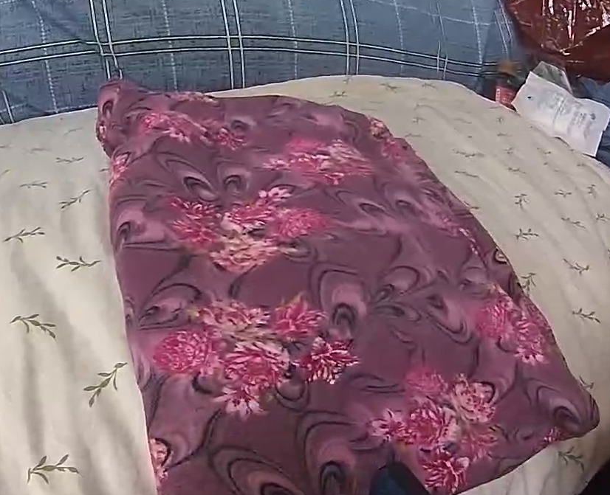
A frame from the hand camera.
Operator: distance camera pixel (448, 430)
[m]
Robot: Estimated at 0.182 m.
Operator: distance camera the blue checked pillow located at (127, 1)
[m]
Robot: Estimated at 0.469 m.
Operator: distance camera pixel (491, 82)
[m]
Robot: Estimated at 0.655 m.
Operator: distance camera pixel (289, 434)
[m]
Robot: Estimated at 0.164 m.
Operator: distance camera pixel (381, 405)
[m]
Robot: Estimated at 0.180 m.
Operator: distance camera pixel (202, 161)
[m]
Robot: Estimated at 0.260 m.
